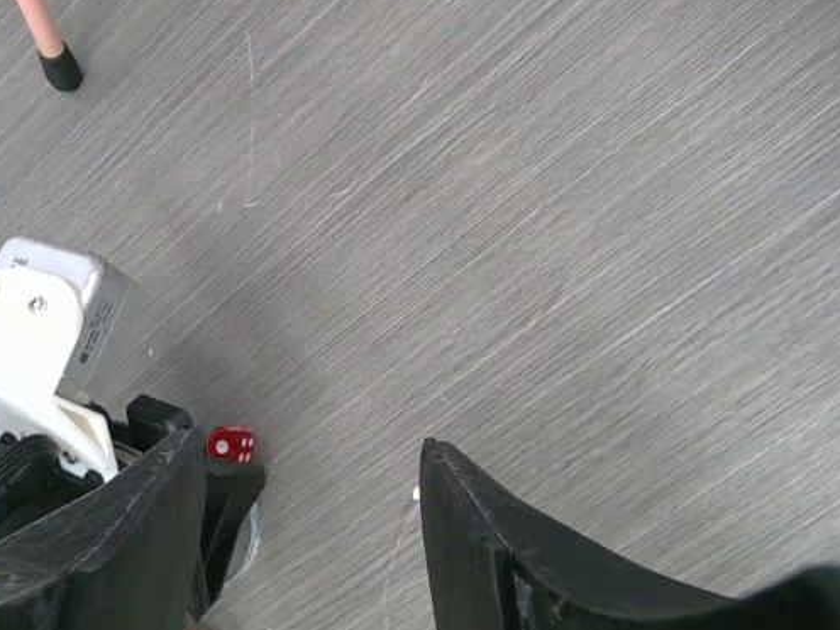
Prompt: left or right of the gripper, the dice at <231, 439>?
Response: Looks like left.

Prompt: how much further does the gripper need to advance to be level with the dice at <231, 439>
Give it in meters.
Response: 0.123 meters.

